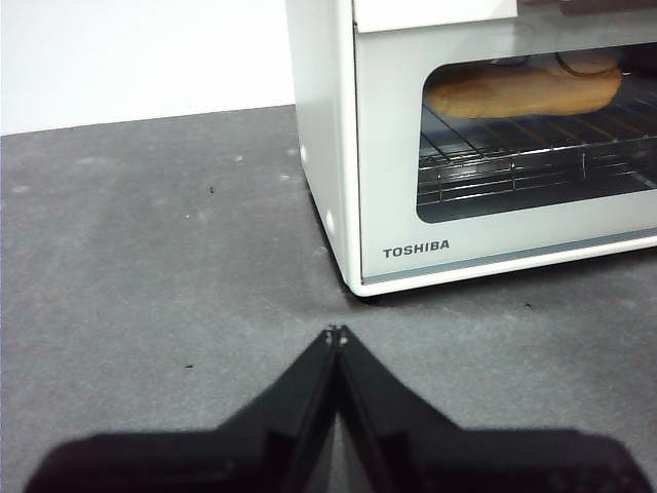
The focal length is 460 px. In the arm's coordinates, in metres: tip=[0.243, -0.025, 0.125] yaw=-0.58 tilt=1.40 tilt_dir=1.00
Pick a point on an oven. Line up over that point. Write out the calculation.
Oven: at (404, 97)
Spot straight below the gripper: below the image
Error right in the image: about 0.034 m
Error up in the image: about 0.141 m
Image right, in the arm's axes = (cos(yaw), sin(yaw)) = (cos(-0.58), sin(-0.58)) = (0.836, -0.548)
Image up, in the arm's axes = (-sin(yaw), cos(yaw)) = (0.548, 0.836)
Move = error right * image right + error up * image up = 0.034 * (0.836, -0.548) + 0.141 * (0.548, 0.836) = (0.106, 0.099) m
Target = tip + move = (0.243, -0.025) + (0.106, 0.099) = (0.349, 0.074) m
Distance to move = sqrt(0.106^2 + 0.099^2) = 0.145 m
Already lined up (within 0.02 m)? 0.145 >= 0.02, so no
